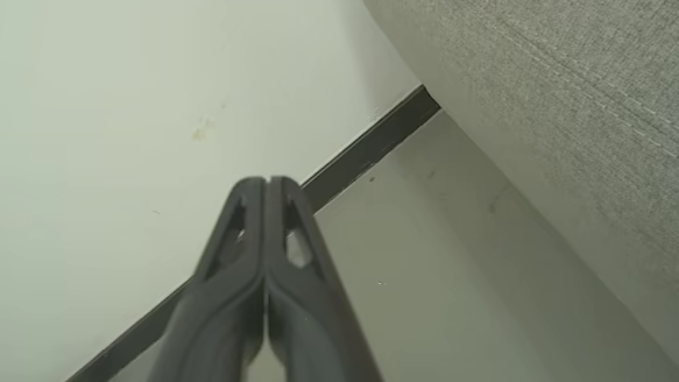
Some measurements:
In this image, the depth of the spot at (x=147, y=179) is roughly 687 millimeters.
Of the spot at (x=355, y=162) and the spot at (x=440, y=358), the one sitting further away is the spot at (x=355, y=162).
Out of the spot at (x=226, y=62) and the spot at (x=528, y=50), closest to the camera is the spot at (x=528, y=50).
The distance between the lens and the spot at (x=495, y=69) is 295 millimeters.
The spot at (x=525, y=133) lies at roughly 290 millimeters from the camera.
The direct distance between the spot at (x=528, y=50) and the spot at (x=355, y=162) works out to 489 millimeters.
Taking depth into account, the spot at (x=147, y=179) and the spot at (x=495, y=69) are 504 millimeters apart.
